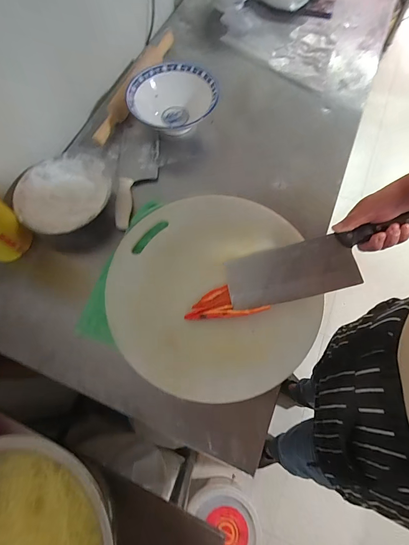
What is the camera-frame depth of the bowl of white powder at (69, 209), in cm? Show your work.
Edge pixels: (11, 203), (114, 204)
Actual size across the line of sight ≈ 21.2 cm
Size in the image = √((114 − 11)² + (204 − 203)²) = 103 px
Focal length ≈ 290 px
Depth = focal length × actual size ÷ size in the image = 290 × 21.2 ÷ 103 = 59.7 cm
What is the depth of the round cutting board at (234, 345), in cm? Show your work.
Edge pixels: (105, 299), (323, 299)
Actual size across the line of sight ≈ 38.0 cm
Size in the image = 323 − 105 = 218 px
Depth = focal length × actual size ÷ size in the image = 290 × 38.0 ÷ 218 = 50.6 cm
